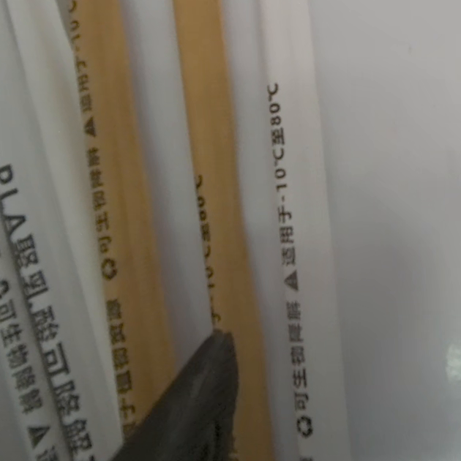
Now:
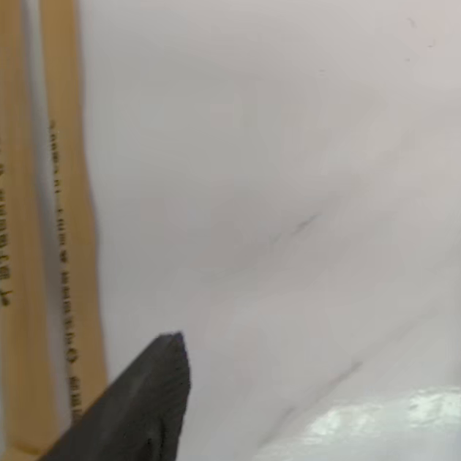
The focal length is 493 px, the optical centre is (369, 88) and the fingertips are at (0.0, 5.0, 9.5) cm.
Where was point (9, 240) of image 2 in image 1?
[133, 380]
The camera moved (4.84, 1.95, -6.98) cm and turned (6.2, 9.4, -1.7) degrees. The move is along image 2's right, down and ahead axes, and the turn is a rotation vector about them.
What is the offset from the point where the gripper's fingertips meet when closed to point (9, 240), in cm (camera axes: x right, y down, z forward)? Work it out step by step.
Match in image 1: (133, 380)
Lens distortion: small
Without the rotation = (133, 380) rotated by (-6.2, -9.4, 1.7) degrees = (-13, 485)
Disparity in y = 485 - 240 = 245 px
Pixels from centre = 485 - 88 = 397 px
Depth = (focal length × move down - pixels from centre × move ahead) / disparity = (493 × 1.95 - 397 × (-6.98)) / 245 = (961.35 - (-2771.06)) / 245 = 3732.41 / 245 = 15.2 cm
Right of the camera ≈ -11.1 cm
Down from the camera ≈ 4.4 cm
Offset = (right, down, depth) - fingertips = (-11.1, 4.4, 15.2) - (0.0, 5.0, 9.5) = (-11.1, -0.6, 5.7) cm
Between the fingers? no
